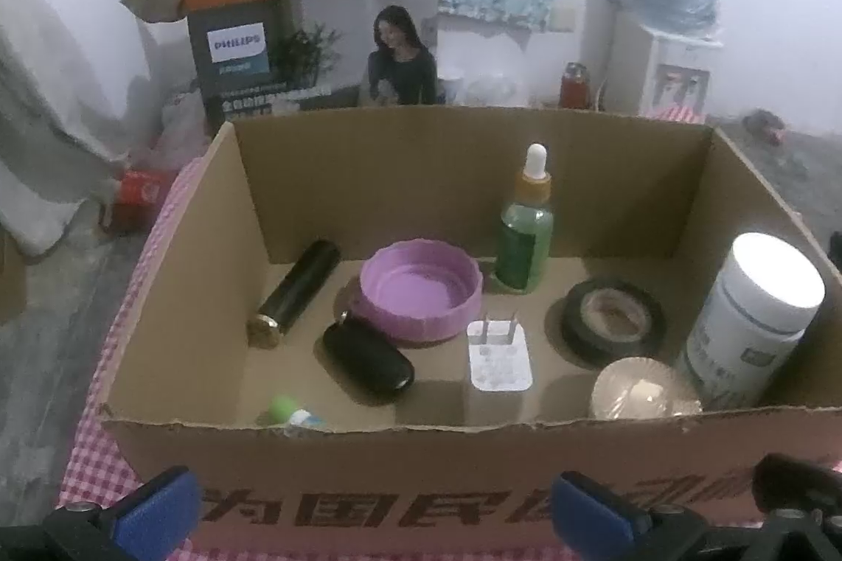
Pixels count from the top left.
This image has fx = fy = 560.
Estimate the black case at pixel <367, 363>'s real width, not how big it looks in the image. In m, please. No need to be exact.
0.03 m
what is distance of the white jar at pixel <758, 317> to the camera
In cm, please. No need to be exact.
19 cm
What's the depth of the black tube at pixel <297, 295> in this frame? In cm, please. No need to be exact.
33 cm
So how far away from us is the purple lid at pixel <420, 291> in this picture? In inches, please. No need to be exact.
13 in
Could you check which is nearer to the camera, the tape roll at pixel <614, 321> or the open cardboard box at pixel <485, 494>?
The open cardboard box
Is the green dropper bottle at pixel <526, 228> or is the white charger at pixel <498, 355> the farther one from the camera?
The green dropper bottle
